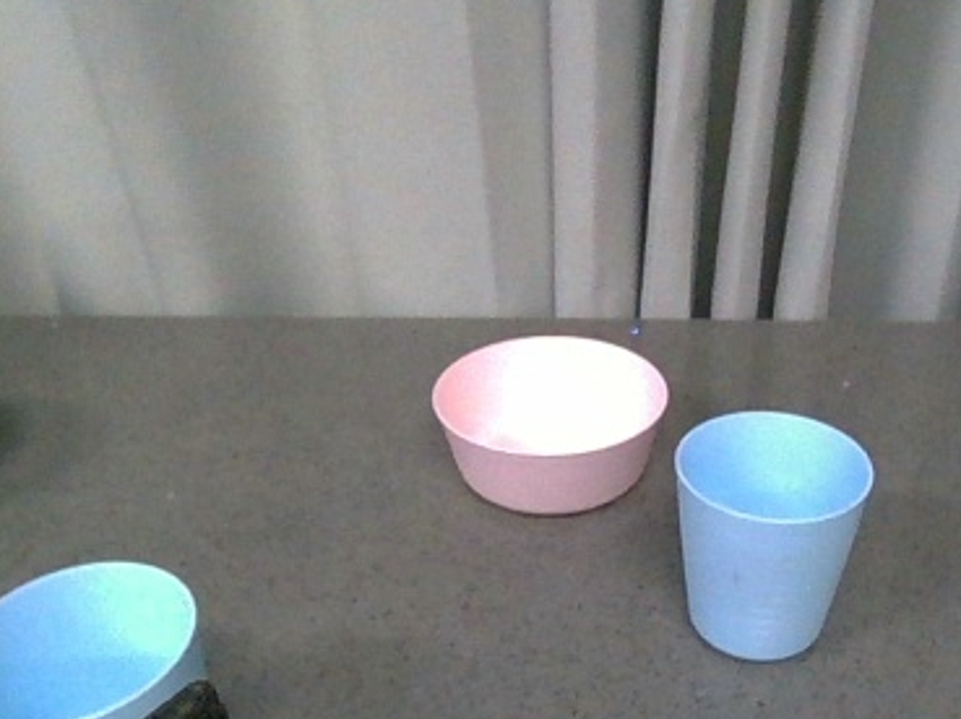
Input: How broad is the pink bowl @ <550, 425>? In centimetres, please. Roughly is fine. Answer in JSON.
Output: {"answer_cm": 11}
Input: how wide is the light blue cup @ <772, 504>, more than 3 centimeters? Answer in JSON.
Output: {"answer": true}
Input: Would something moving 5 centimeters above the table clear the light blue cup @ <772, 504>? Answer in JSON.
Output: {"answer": false}
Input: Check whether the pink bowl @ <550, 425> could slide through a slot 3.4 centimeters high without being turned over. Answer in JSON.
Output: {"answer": false}
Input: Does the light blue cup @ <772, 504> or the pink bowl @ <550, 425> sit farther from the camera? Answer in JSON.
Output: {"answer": "pink bowl"}
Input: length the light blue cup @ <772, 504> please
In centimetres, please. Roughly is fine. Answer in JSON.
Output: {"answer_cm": 10}
